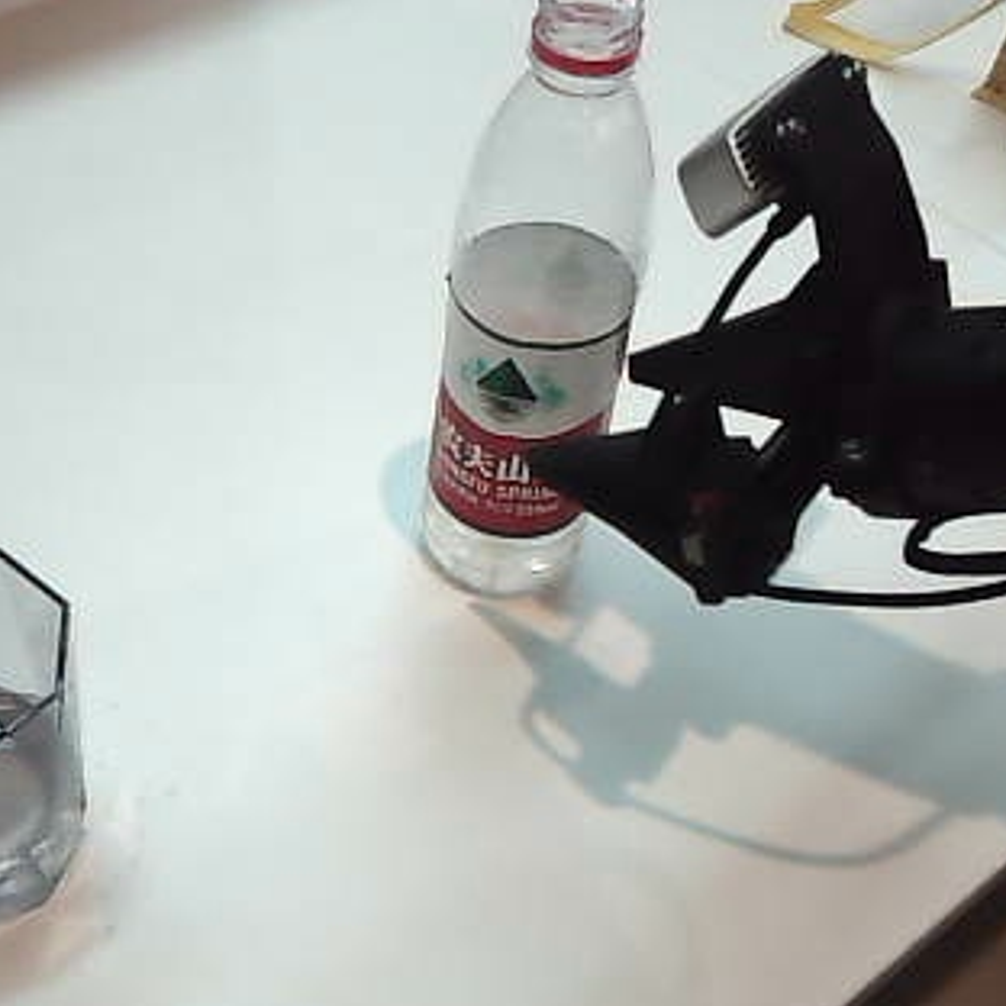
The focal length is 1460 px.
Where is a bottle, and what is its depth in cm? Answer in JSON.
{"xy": [552, 230], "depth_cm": 44.4}
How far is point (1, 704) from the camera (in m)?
0.47
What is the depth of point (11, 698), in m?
0.47
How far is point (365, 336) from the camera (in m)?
0.66
